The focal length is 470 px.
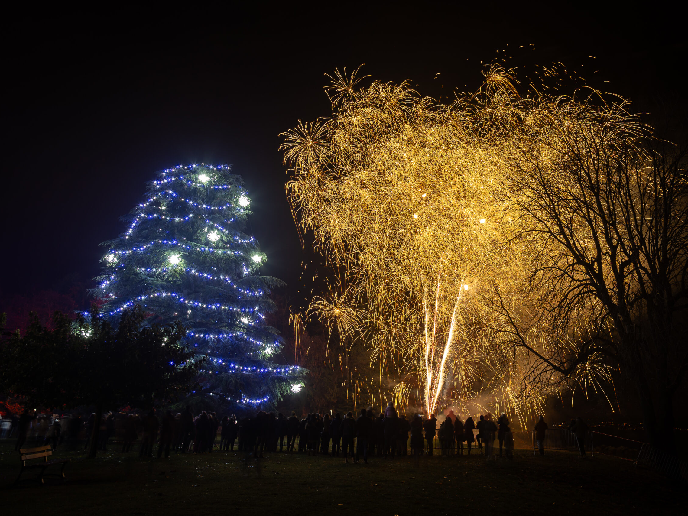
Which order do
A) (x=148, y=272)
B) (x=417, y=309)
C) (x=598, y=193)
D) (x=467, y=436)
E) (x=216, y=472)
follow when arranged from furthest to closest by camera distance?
1. (x=148, y=272)
2. (x=417, y=309)
3. (x=467, y=436)
4. (x=598, y=193)
5. (x=216, y=472)

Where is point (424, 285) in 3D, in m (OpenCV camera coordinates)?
(3.19, 1.10, 18.56)

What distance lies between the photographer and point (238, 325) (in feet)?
77.9

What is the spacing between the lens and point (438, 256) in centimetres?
1765

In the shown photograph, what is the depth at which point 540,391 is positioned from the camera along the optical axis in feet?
50.7

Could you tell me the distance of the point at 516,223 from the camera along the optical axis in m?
15.6

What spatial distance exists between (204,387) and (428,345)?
11.0 m

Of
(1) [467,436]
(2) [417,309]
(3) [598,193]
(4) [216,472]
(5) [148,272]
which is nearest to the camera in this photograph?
(4) [216,472]

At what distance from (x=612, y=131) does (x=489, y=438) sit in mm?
9936

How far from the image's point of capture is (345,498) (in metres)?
7.97

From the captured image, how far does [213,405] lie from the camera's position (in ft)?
70.6

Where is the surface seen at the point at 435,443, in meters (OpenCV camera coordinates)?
(3.94, 8.01, 20.15)

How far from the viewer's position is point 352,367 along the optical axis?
3553cm

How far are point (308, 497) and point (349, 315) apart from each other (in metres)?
12.1

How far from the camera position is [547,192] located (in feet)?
43.1

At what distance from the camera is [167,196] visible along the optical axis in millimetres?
24783

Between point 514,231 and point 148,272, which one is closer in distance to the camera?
point 514,231

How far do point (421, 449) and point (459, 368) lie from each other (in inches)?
297

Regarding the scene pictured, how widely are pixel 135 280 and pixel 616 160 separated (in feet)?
66.3

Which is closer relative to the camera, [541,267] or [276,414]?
[541,267]

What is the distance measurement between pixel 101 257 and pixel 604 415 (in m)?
39.6

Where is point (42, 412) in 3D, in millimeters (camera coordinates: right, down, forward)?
(-16719, 8578, 26515)

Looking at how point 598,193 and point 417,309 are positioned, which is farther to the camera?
point 417,309
